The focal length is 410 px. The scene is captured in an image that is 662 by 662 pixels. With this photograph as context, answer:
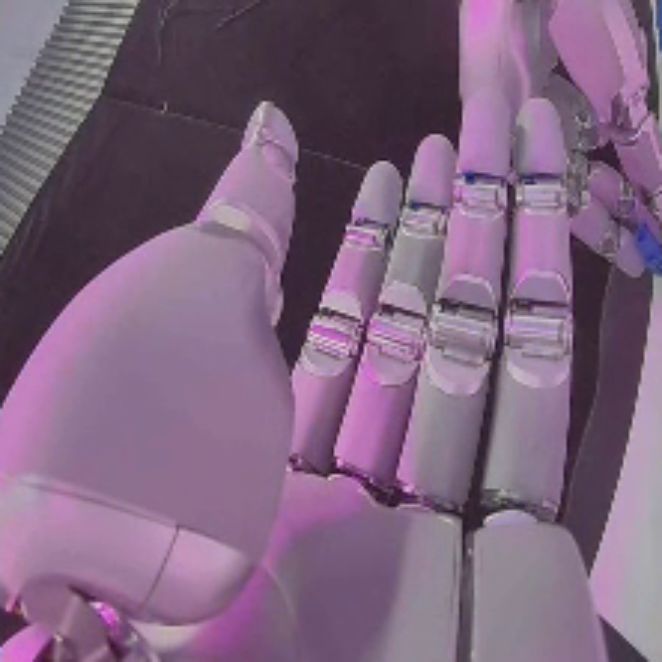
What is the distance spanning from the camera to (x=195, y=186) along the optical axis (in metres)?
0.816

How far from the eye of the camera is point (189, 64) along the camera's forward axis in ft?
2.897

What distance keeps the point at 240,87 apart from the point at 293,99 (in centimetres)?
14.3

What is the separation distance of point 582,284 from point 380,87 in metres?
0.504

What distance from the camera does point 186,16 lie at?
918mm

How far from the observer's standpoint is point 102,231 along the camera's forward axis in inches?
32.30

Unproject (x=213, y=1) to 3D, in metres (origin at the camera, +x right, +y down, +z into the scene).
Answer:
(-0.305, -0.725, 0.906)

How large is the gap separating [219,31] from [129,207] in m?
0.444

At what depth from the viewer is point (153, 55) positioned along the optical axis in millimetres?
920

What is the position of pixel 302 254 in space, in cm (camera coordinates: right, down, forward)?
(-5.3, -11.4, 74.6)

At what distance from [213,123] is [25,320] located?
1.954 ft

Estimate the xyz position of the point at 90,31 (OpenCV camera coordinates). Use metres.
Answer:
(-0.846, -0.851, 1.079)

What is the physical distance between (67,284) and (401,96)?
0.822 m

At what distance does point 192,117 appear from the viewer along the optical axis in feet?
2.790

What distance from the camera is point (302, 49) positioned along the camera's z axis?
82.3cm

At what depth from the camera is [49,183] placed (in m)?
0.883

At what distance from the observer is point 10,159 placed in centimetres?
104.0
